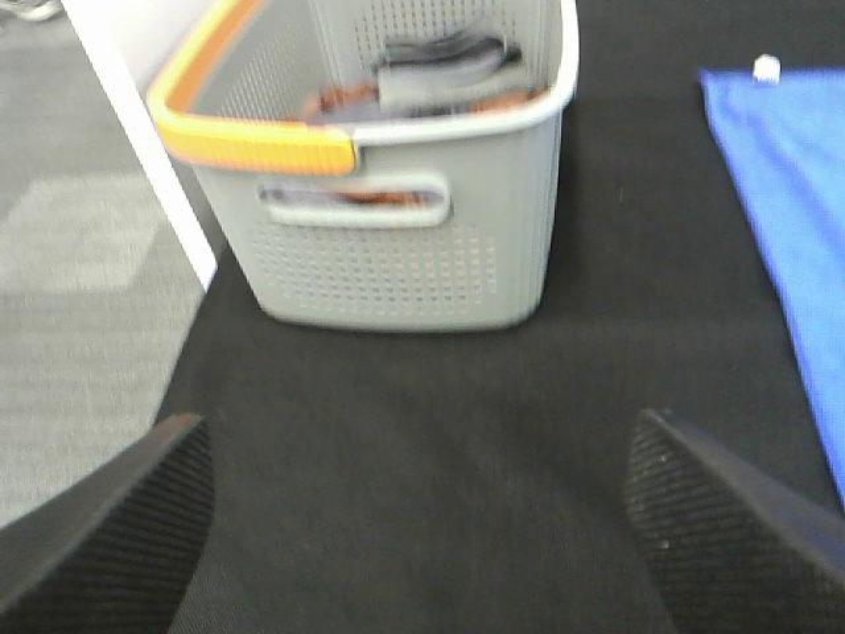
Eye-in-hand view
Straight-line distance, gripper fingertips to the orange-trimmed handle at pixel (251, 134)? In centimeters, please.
28.7 cm
